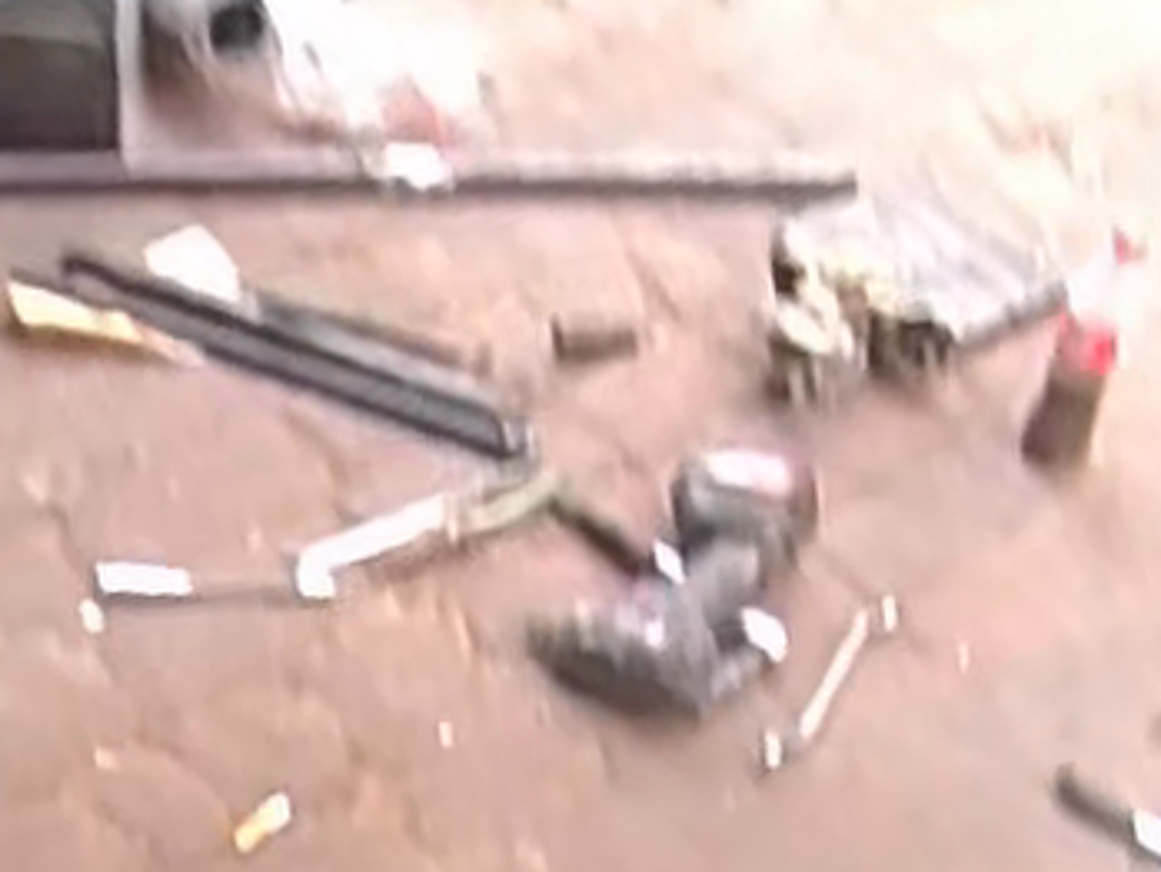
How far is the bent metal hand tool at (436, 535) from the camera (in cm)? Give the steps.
Edges: (290, 581), (556, 476)
Actual size parallel to the image plane ~ 23.0 cm
Size in the image = sqrt((556 - 290)**2 + (581 - 476)**2) = 286 px
Focal length ~ 2380 px
Distance from the camera = focal length * actual size / size in the image = 2380 * 23.0 / 286 = 191.4 cm
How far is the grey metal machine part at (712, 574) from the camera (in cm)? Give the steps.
Edges: (811, 468), (589, 697)
Actual size parallel to the image plane ~ 24.5 cm
Size in the image = sqrt((811 - 589)**2 + (697 - 468)**2) = 319 px
Distance from the camera = focal length * actual size / size in the image = 2380 * 24.5 / 319 = 182.8 cm
